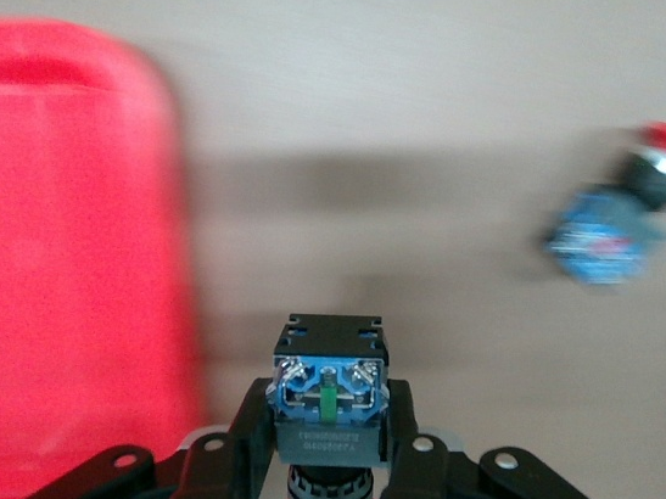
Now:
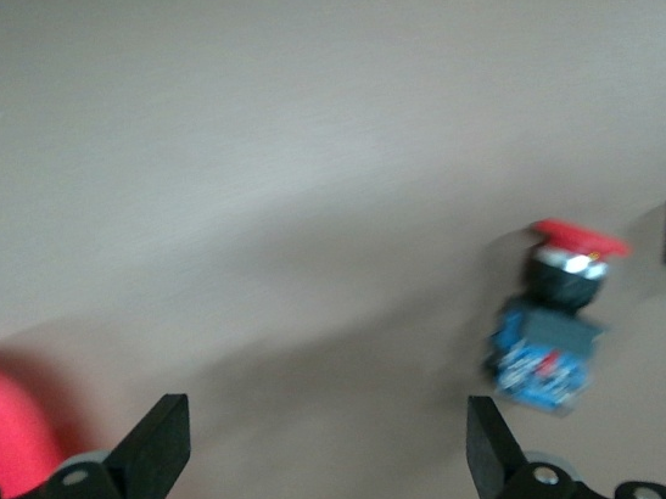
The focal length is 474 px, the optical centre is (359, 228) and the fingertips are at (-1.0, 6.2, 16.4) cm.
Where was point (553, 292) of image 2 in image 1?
[636, 182]
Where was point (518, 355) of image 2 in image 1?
[581, 226]
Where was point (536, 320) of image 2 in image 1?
[609, 203]
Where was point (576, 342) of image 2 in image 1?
[636, 235]
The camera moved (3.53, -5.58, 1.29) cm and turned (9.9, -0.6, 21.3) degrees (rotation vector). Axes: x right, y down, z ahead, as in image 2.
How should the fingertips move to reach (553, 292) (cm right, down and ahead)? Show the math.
Same point in image 1: (636, 182)
Lens distortion: small
Without the rotation = (636, 182) rotated by (-9.9, 0.6, -21.3) degrees = (617, 165)
Shift in y = 165 − 292 = -127 px
Pixels from centre = 165 − 228 = -63 px
Depth = (focal length × move down − pixels from centre × move ahead) ÷ shift = (474 × (-5.58) − (-63) × 1.29) ÷ (-127) = (-2644.92 − (-81.27)) ÷ (-127) = -2563.65 ÷ (-127) = 20.2 cm
Right of the camera = (x − centre x) × depth ÷ focal length = (553 − 359) × 20.2 ÷ 474 = 8.3 cm
Down from the camera = (y − centre y) × depth ÷ focal length = (292 − 228) × 20.2 ÷ 474 = 2.7 cm
Offset = (right, down, depth) − fingertips = (8.3, 2.7, 20.2) − (-1.0, 6.2, 16.4) = (9.3, -3.5, 3.8) cm
If I closed now, would that point be between the fingertips? no
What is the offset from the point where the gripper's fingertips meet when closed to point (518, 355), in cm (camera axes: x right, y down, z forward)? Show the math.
Same point in image 1: (581, 226)
Lens distortion: small
Without the rotation = (581, 226) rotated by (-9.9, 0.6, -21.3) degrees = (586, 224)
Shift in y = 224 − 355 = -131 px
Pixels from centre = 224 − 228 = -4 px
Depth = (focal length × move down − pixels from centre × move ahead) ÷ shift = (474 × (-5.58) − (-4) × 1.29) ÷ (-131) = (-2644.92 − (-5.16)) ÷ (-131) = -2639.76 ÷ (-131) = 20.2 cm
Right of the camera = (x − centre x) × depth ÷ focal length = (518 − 359) × 20.2 ÷ 474 = 6.8 cm
Down from the camera = (y − centre y) × depth ÷ focal length = (355 − 228) × 20.2 ÷ 474 = 5.4 cm
Offset = (right, down, depth) − fingertips = (6.8, 5.4, 20.2) − (-1.0, 6.2, 16.4) = (7.8, -0.8, 3.8) cm
If I closed now, would that point be between the fingertips? no
